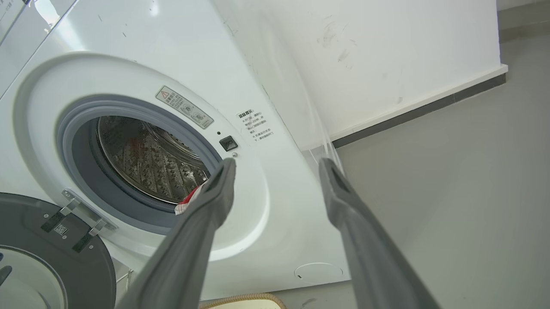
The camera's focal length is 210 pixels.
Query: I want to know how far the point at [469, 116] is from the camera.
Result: 73.6 cm
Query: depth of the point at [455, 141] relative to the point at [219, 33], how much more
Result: 46.2 cm
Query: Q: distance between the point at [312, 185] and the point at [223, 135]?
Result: 16.3 cm
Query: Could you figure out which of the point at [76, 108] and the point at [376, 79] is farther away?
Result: The point at [376, 79]
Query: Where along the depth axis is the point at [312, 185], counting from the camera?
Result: 34.5 cm
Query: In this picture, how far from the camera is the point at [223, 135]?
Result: 32.9 cm
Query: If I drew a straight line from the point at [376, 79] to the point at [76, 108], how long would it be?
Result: 89.0 cm
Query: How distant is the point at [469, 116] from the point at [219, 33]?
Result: 91.8 cm
